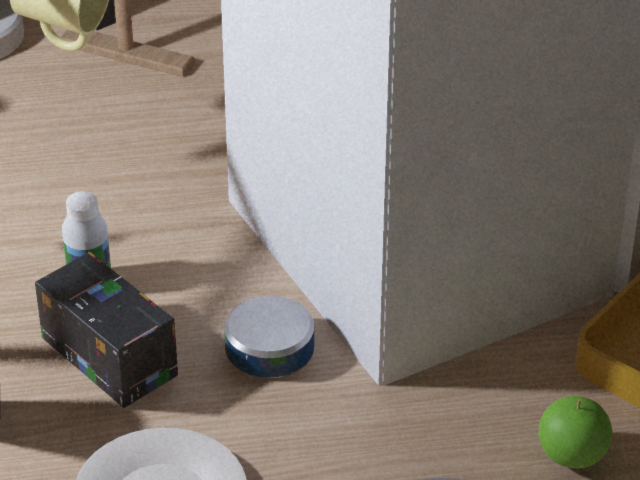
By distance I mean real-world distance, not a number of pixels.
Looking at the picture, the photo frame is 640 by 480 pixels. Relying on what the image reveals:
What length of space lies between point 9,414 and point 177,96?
1.681 ft

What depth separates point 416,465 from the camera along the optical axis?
168.1 cm

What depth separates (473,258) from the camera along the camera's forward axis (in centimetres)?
171.4

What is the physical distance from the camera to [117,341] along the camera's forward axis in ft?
5.562

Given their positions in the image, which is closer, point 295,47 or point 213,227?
point 295,47

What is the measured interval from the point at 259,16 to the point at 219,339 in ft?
1.027

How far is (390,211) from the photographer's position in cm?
162.2

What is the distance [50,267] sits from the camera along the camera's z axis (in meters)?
1.885

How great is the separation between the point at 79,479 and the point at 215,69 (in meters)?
0.650

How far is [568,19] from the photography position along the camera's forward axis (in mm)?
1591

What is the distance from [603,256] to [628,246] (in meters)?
0.027

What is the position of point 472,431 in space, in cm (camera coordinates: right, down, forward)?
(13.9, 17.5, 171.3)

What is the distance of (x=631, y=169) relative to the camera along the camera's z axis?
5.756ft

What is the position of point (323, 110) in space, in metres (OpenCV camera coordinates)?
(0.003, -0.115, 1.669)

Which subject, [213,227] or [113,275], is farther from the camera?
[213,227]

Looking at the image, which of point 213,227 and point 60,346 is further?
point 213,227

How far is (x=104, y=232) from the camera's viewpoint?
5.945ft

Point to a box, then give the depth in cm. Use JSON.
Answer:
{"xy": [107, 329], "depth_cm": 170.7}

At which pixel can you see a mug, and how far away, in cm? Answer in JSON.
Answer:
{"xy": [65, 17], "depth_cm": 187.1}
